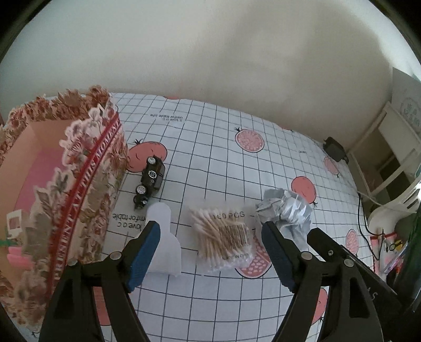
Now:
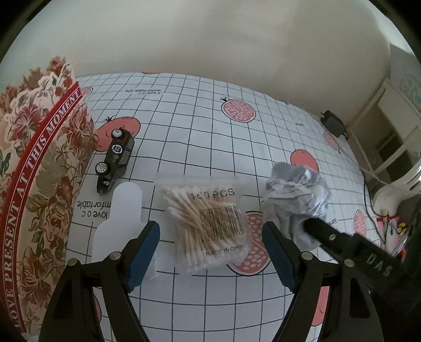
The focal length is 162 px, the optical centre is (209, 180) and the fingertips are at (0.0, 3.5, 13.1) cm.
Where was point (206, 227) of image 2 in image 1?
[223, 239]
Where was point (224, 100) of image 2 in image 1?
[238, 130]
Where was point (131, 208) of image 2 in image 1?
[161, 222]
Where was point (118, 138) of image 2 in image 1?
[153, 165]
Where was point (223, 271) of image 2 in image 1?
[232, 273]
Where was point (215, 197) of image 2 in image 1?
[230, 218]
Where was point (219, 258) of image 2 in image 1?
[231, 262]
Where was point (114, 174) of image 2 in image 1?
[150, 195]
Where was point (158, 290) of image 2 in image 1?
[181, 287]
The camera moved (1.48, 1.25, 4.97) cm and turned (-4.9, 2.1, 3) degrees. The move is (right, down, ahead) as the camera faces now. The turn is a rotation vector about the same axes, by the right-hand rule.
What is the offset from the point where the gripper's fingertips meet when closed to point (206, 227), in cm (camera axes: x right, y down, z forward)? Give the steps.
Match in image 1: (223, 239)
Lens distortion: too large to triangulate
Depth by eye ≈ 12.9 cm
Right of the camera ≈ -0.3 cm
Down from the camera ≈ 3.9 cm
Offset = (right, down, depth) − fingertips = (-0.3, 3.9, 12.9) − (0.0, 3.5, 13.1) = (-0.3, 0.4, -0.2) cm
Would closing now pinch that exact spot? yes
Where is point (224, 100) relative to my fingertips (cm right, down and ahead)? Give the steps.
Match in image 1: (238, 130)
Lens distortion: too large to triangulate
Depth by eye ≈ 28.4 cm
Right of the camera ≈ 2.9 cm
Down from the camera ≈ -15.3 cm
Offset = (right, down, depth) − fingertips = (2.9, -15.3, 28.4) − (0.0, 3.5, 13.1) = (2.9, -18.8, 15.3) cm
Would closing now pinch that exact spot? no
